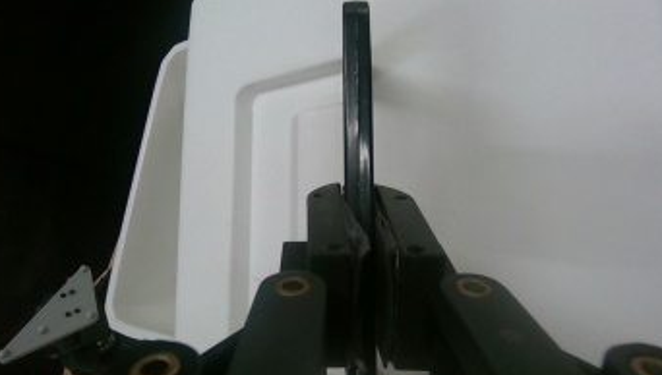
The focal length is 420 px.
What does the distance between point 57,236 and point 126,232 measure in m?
1.00

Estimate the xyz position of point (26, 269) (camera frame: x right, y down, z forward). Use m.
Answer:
(-0.807, 0.218, 1.083)

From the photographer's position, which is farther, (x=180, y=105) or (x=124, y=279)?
(x=180, y=105)

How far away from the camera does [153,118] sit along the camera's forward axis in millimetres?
353

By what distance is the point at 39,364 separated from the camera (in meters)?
1.12

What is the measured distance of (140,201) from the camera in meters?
0.34

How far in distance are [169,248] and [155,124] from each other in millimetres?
106

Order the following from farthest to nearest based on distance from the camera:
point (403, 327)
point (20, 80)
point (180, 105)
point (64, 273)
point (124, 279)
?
point (64, 273) > point (20, 80) > point (180, 105) > point (124, 279) > point (403, 327)

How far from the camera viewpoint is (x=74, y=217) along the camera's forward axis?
1.17 metres

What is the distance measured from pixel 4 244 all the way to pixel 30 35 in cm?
53.1

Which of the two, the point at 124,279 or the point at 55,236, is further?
the point at 55,236

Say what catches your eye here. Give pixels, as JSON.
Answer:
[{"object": "thin black handle", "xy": [357, 109]}]

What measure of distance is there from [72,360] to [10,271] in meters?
0.93

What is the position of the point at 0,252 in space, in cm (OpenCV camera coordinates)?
(-84.0, 16.5, 103.9)

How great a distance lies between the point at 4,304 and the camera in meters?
1.05

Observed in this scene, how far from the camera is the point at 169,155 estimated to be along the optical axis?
0.36m

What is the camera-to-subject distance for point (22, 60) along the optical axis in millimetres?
1024

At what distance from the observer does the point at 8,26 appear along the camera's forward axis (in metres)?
0.99
